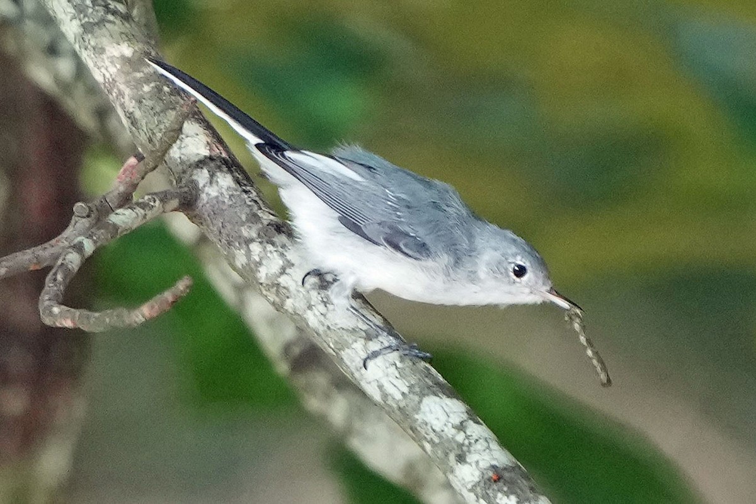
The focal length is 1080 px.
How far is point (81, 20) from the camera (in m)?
0.233
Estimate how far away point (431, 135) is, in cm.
28.7
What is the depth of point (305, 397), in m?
0.259
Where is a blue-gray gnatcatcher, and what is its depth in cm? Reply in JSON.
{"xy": [389, 225], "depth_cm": 21.9}
